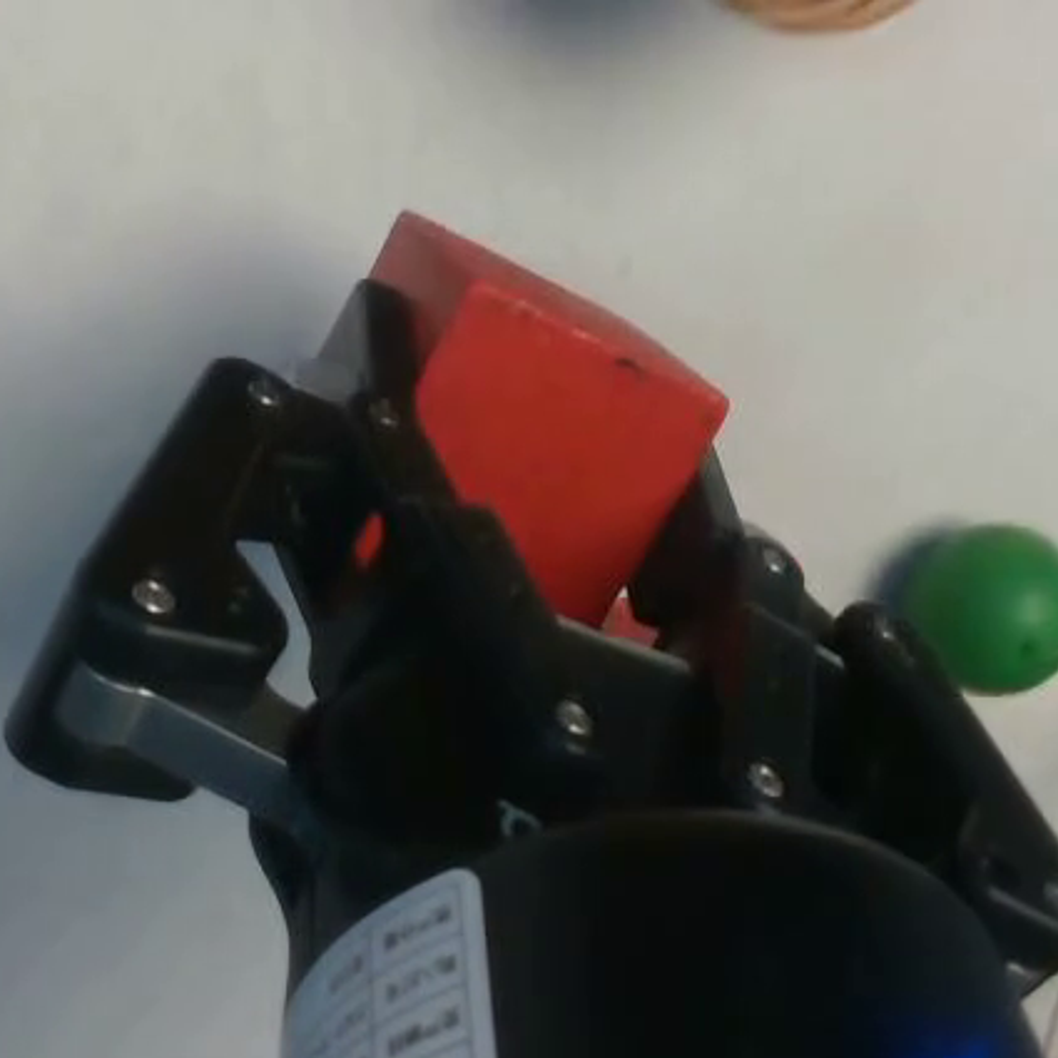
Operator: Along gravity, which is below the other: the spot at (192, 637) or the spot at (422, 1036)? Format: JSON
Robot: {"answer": "spot at (192, 637)"}
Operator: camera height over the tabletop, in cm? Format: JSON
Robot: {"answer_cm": 29.9}
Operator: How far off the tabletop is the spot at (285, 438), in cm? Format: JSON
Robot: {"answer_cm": 12.6}
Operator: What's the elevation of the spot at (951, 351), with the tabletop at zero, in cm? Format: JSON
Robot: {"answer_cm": 0.0}
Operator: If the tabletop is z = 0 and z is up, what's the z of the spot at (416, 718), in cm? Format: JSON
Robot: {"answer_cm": 17.9}
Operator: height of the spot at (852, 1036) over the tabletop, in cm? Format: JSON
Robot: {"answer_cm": 23.2}
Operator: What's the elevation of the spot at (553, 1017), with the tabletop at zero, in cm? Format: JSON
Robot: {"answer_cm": 22.4}
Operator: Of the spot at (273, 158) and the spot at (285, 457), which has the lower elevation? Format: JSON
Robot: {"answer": "spot at (273, 158)"}
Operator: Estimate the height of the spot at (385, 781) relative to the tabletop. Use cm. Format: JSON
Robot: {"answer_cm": 18.4}
